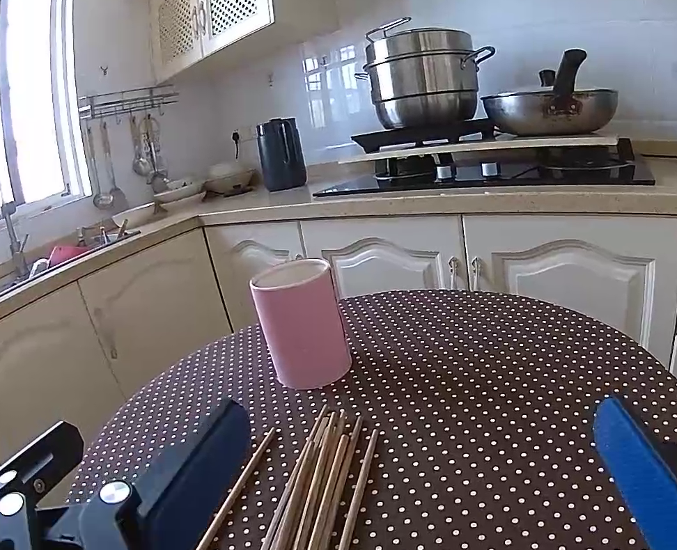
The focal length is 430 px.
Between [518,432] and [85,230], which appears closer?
[518,432]

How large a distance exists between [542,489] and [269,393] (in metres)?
0.278

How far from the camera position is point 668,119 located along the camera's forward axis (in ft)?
2.827

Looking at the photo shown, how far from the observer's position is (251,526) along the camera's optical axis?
0.261 meters

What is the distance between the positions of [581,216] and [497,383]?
42.2 cm

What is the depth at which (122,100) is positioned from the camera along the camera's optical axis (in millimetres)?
1508

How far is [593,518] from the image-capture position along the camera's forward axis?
0.195 m

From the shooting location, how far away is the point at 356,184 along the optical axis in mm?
1070

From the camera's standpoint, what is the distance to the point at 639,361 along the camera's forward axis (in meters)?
0.317

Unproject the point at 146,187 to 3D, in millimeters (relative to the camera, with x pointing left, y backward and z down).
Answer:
(816, -1652, -356)

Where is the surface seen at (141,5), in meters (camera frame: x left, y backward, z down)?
(0.933, -1.472, -1.153)

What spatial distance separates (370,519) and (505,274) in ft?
1.979

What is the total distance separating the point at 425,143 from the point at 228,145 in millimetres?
1242

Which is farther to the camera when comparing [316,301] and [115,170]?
[115,170]

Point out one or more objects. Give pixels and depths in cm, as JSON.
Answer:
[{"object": "holder", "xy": [300, 324], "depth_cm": 39.7}]

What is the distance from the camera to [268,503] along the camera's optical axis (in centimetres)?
28.1

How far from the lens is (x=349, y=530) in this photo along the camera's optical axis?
0.241m

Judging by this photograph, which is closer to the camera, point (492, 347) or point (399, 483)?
point (399, 483)
